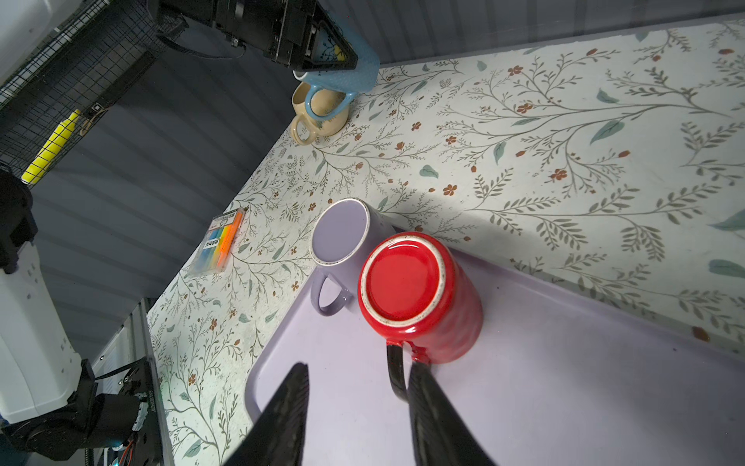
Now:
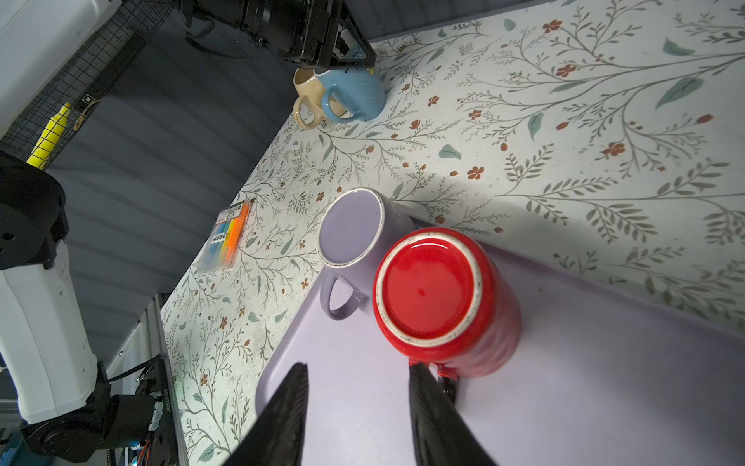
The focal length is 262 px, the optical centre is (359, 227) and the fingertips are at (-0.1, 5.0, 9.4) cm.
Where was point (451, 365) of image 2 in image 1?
[420, 344]
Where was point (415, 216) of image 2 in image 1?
[397, 226]
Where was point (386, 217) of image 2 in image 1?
[371, 224]
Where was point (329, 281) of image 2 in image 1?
[320, 279]
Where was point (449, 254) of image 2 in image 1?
[421, 252]
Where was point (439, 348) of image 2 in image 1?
[410, 328]
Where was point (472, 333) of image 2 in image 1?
[436, 315]
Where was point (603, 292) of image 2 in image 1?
[545, 288]
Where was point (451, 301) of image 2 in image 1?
[421, 289]
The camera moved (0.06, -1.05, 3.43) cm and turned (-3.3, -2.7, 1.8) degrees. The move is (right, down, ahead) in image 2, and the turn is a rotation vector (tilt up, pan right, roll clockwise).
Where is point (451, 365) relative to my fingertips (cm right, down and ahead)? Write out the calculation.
Same point in image 1: (420, 344)
Lens distortion: small
With the camera's turn undone = (420, 344) rotated by (3.3, 2.7, -1.8) degrees = (435, 326)
Disparity in y = 326 − 365 = -39 px
Pixels from centre = 326 − 227 = 99 px
Depth = (focal length × move down − pixels from centre × move ahead) ÷ disparity = (262 × (-1.05) − 99 × 3.43) ÷ (-39) = (-275.1 − 339.57) ÷ (-39) = -614.67 ÷ (-39) = 15.8 cm
Right of the camera ≈ 5.6 cm
Down from the camera ≈ 7.8 cm
From the fingertips = (right, down, depth) − fingertips = (5.6, 7.8, 15.8) − (-0.1, 5.0, 9.4) = (5.7, 2.8, 6.4) cm
Between the fingers? no
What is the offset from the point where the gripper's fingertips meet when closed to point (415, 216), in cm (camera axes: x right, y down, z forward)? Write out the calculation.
Same point in image 1: (397, 226)
Lens distortion: small
With the camera's turn undone = (397, 226) rotated by (3.3, 2.7, -1.8) degrees = (410, 209)
Disparity in y = 209 − 216 = -7 px, too small to triangulate
Depth by eye ≈ 28.6 cm
Right of the camera = (x − centre x) × depth ÷ focal length = (415 − 359) × 28.6 ÷ 262 = 6.1 cm
Down from the camera = (y − centre y) × depth ÷ focal length = (216 − 227) × 28.6 ÷ 262 = -1.2 cm
From the fingertips = (right, down, depth) − fingertips = (6.1, -1.2, 28.6) − (-0.1, 5.0, 9.4) = (6.2, -6.2, 19.2) cm
Between the fingers? no
